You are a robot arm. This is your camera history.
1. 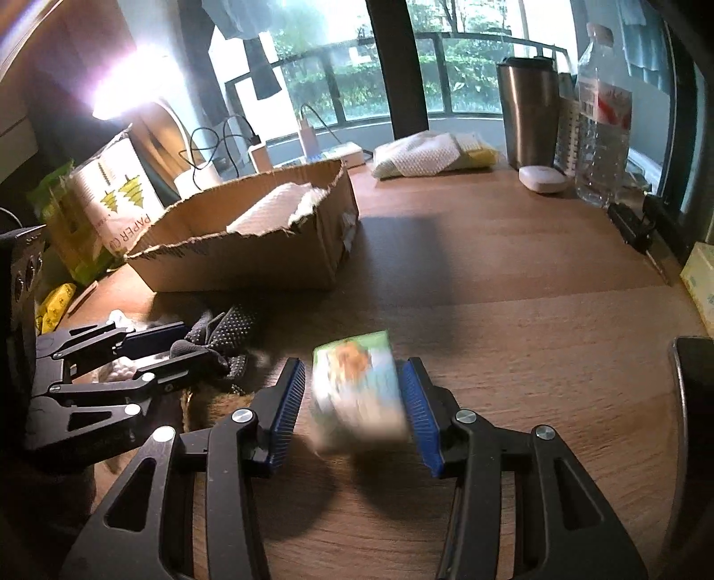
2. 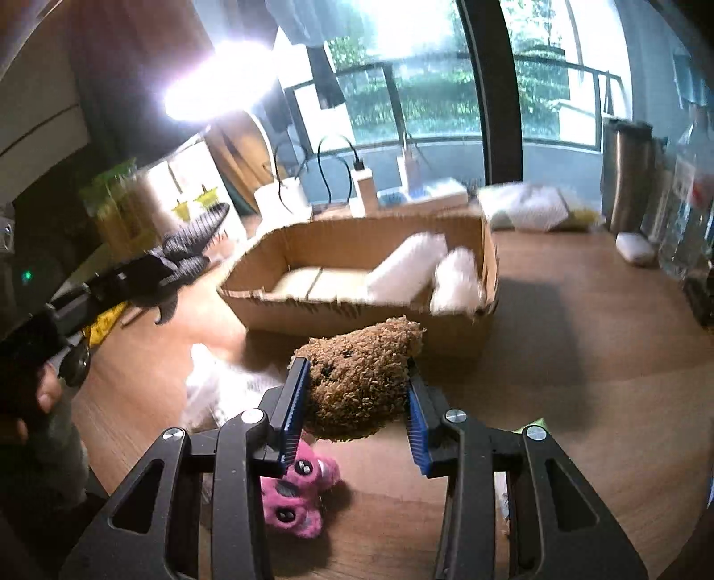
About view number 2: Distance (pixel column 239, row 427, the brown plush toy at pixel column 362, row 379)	5 cm
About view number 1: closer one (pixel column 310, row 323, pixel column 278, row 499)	pixel column 278, row 499
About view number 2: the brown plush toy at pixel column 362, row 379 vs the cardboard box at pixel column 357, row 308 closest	the brown plush toy
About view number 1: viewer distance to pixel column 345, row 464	13 cm
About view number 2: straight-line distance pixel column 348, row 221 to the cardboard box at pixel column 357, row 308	14 cm
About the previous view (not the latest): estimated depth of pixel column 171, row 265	23 cm
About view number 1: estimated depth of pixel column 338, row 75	147 cm
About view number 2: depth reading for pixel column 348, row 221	30 cm
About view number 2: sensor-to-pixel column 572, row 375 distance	16 cm
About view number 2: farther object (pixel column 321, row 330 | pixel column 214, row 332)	pixel column 214, row 332
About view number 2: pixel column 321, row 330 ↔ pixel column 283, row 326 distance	5 cm
